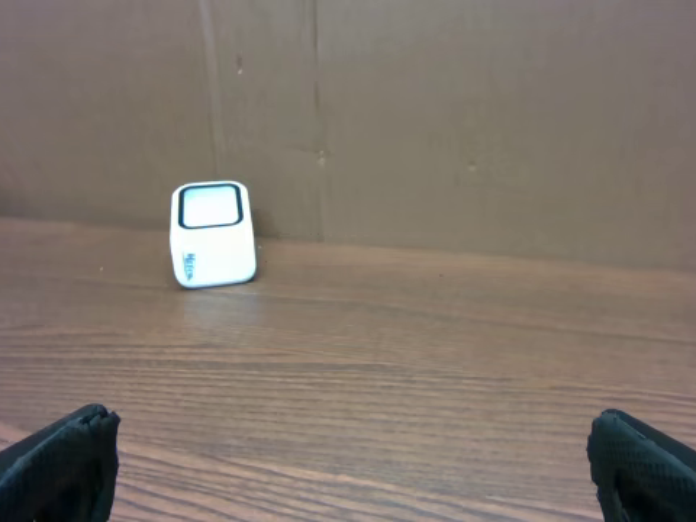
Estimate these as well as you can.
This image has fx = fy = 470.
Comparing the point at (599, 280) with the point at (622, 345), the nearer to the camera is the point at (622, 345).
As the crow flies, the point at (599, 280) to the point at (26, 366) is 23.5 inches.
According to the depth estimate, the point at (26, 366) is 16.3 inches from the camera.
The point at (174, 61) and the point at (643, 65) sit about 21.7 inches from each other.
